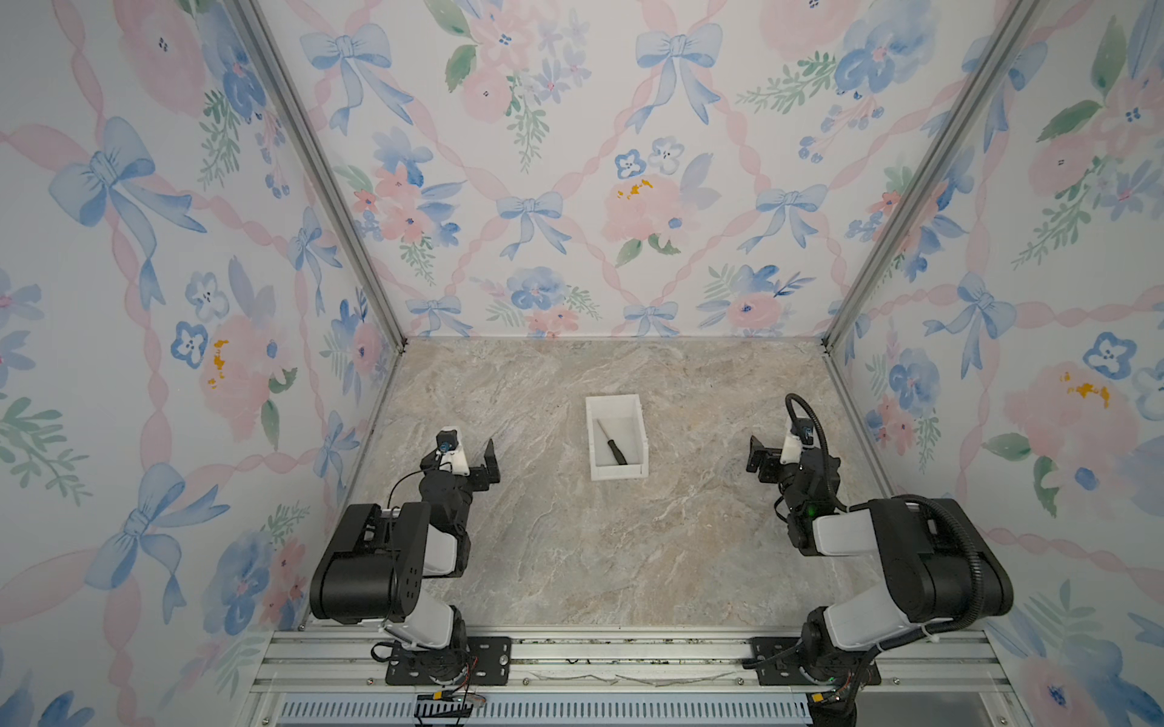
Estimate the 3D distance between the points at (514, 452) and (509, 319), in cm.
38.6
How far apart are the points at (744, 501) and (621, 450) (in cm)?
27.6
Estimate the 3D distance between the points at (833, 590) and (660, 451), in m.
0.412
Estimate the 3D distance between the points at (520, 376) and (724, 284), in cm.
56.0
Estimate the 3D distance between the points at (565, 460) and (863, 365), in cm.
77.1
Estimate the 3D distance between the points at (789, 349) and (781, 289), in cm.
16.9
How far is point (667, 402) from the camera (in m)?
1.101
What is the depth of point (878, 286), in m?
1.072
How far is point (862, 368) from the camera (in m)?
1.131
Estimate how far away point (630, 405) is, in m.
1.018
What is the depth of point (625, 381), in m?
1.141
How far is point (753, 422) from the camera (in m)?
1.063
